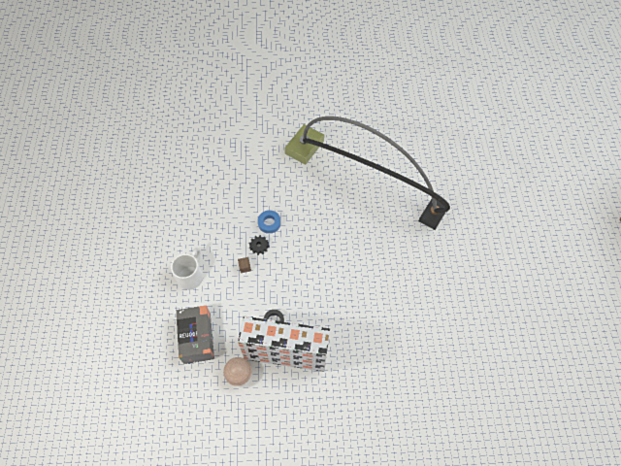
How much distance lies between the gear seen at (261, 248) and the mug seen at (187, 268), point to point (centimetres)?
Answer:
20
Range to the spot at pixel (268, 358) (centimetres)?
Answer:
128
What's the depth to the mug seen at (187, 268) (centimetres)?
Answer:
143
Distance between the spot at pixel (201, 273) and the box seen at (194, 334) please
Use centimetres.
Answer:
18
What depth would a depth sensor at the camera report for the box seen at (194, 334) (centimetres)?
Answer:
129
Estimate how far from the lens the gear seen at (261, 248) is. Use centimetres.
Answer:
145
For the spot at pixel (204, 359) and the spot at pixel (306, 156), which is farther from the camera?
Answer:
spot at pixel (306, 156)
